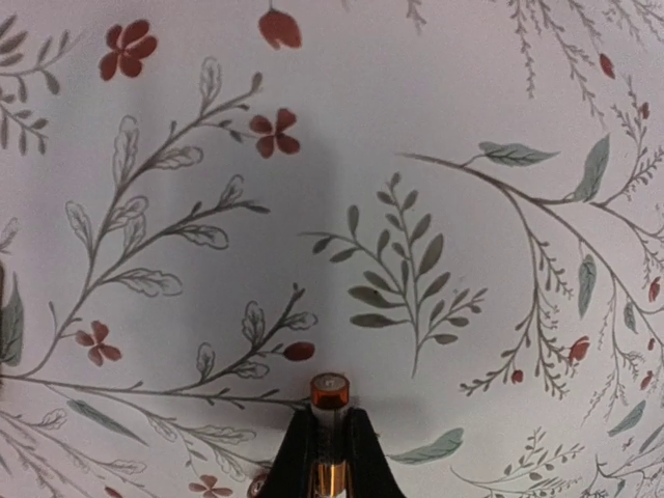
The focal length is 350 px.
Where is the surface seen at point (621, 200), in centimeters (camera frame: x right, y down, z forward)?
(10.6, -1.6, 9.7)

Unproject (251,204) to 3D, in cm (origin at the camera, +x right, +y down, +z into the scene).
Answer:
(-1.8, -0.9, 8.2)

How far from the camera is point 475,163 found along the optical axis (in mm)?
87

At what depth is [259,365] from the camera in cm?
9.0

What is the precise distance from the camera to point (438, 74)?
0.267 feet

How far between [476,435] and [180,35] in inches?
6.03

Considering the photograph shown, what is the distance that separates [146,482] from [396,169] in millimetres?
131

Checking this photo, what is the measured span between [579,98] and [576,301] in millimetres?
69

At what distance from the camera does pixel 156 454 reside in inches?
3.62

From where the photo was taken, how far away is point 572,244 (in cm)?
9.7

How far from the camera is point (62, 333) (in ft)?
0.265

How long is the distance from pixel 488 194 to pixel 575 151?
0.038m

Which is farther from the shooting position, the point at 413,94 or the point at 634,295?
the point at 634,295

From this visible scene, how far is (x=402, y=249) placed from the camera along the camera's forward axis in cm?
8.9

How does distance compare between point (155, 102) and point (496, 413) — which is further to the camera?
point (496, 413)

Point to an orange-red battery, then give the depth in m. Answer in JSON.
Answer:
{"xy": [330, 392], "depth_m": 0.089}

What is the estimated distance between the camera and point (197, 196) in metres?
0.080

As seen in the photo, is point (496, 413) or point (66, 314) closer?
point (66, 314)
